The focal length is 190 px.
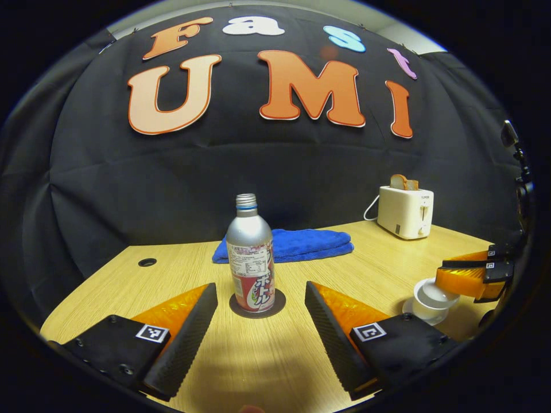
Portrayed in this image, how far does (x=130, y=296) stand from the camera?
0.680 feet

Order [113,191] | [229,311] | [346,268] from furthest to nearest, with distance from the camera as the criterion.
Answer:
[113,191] → [346,268] → [229,311]

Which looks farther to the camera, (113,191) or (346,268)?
(113,191)

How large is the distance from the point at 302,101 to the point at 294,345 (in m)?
0.626

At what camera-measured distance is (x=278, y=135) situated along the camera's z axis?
19.09 inches

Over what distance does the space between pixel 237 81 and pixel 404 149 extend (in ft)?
2.148

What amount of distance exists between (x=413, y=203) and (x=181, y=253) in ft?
2.148

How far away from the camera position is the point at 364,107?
532mm

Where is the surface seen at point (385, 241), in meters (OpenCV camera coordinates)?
(0.316, 0.111, 0.449)

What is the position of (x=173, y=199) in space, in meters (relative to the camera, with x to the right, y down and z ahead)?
(-0.289, -0.022, 0.463)

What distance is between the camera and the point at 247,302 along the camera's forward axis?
8.56 inches

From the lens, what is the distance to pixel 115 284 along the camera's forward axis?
8.95 inches

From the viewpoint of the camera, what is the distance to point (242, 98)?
0.424 meters

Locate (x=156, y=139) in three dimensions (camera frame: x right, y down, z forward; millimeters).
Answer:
(-322, -214, 398)

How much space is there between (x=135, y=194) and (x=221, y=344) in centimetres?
50.0

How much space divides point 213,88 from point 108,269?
60.6cm

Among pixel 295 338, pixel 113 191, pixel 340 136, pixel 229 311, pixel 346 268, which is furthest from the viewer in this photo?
pixel 340 136

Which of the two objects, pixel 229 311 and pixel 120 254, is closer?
pixel 229 311

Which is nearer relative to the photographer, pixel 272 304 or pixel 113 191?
pixel 272 304

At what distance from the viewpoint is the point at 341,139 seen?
21.45 inches

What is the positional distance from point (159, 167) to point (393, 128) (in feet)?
2.718

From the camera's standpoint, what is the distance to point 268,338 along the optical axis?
169mm

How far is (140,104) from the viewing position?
1.147 ft
